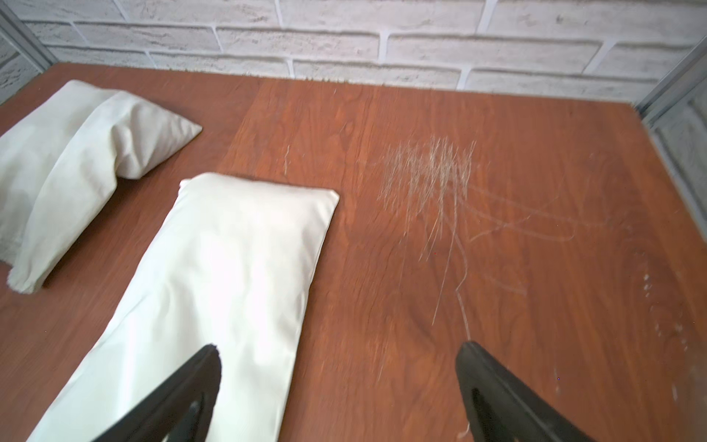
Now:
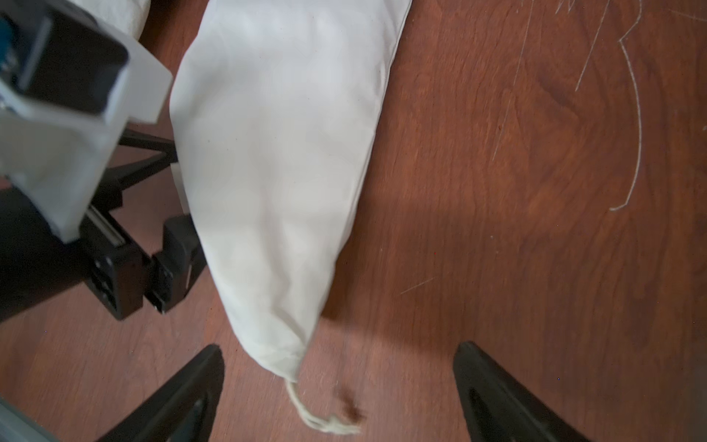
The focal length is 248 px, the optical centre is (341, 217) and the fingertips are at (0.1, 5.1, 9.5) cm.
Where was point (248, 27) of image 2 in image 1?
[192, 277]
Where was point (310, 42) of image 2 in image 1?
[244, 283]
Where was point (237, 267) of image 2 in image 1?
out of view
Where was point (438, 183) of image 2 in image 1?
[338, 398]
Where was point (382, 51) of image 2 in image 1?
[302, 282]
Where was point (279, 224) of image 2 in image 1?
out of view
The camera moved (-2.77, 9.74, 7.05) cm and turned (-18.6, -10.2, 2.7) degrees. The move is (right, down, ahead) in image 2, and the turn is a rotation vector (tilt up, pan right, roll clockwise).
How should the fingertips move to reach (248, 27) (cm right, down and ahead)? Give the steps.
In image 1: (192, 277)
Lens distortion: small, but non-square pixels can throw off triangulation
Estimated depth ≈ 18.4 cm
Right of the camera ≈ -6.8 cm
Down from the camera ≈ -13.2 cm
Offset = (right, down, depth) - fingertips = (-6.8, -13.2, 18.4) - (0.1, 5.1, 9.5) = (-6.9, -18.3, 8.9) cm
Would closing now pinch that exact spot? no
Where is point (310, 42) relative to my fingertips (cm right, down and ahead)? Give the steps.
In image 1: (244, 283)
Lens distortion: small, but non-square pixels can throw off triangulation
Estimated depth ≈ 18.3 cm
Right of the camera ≈ -2.3 cm
Down from the camera ≈ -12.0 cm
Offset = (right, down, depth) - fingertips = (-2.3, -12.0, 18.3) - (0.1, 5.1, 9.5) = (-2.4, -17.1, 8.8) cm
Would closing now pinch that exact spot? no
